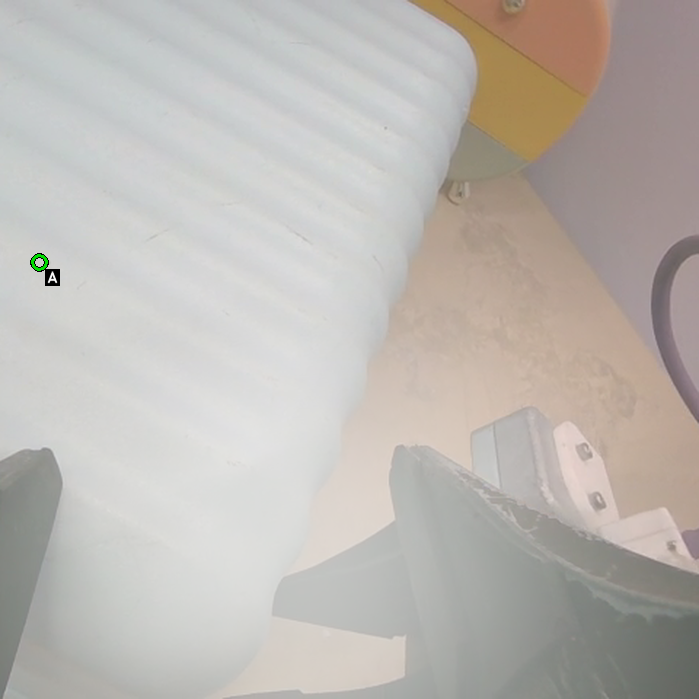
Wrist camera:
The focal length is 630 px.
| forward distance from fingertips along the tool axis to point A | 6 centimeters |
